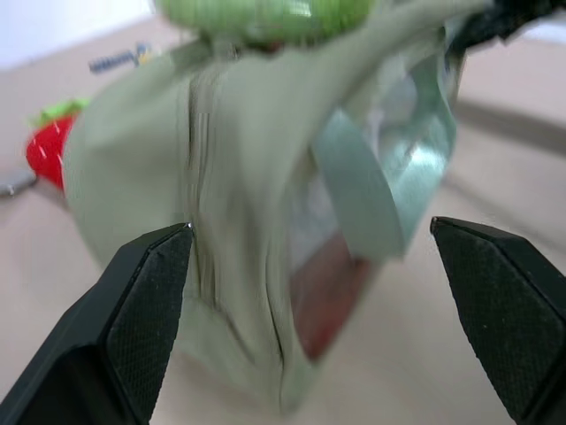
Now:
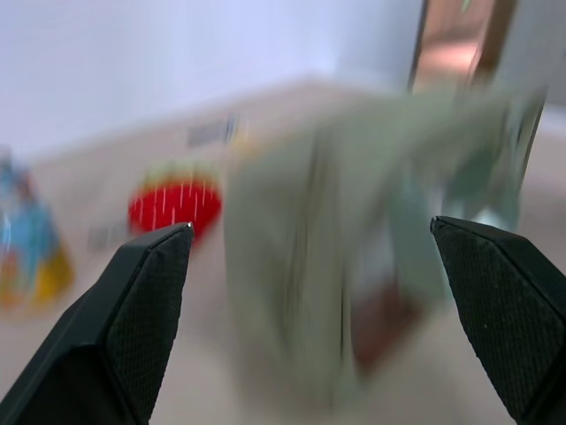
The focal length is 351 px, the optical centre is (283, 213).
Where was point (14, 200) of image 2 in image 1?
out of view
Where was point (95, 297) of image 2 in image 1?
on the gripper
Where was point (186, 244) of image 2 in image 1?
on the gripper
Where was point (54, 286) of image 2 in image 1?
out of view
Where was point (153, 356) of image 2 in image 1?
on the gripper
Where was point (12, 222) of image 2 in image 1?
out of view
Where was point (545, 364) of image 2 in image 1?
on the gripper
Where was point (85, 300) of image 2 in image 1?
on the gripper
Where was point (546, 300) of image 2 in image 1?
on the gripper
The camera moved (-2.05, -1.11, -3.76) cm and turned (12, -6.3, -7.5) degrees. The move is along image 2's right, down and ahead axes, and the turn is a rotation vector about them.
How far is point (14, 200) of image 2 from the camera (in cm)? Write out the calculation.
Match in image 1: out of view, so can't triangulate
Estimated depth ≈ 27.6 cm
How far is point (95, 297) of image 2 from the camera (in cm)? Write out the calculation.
Match in image 1: it moves with the camera, so can't triangulate
Estimated depth ≈ 6.4 cm
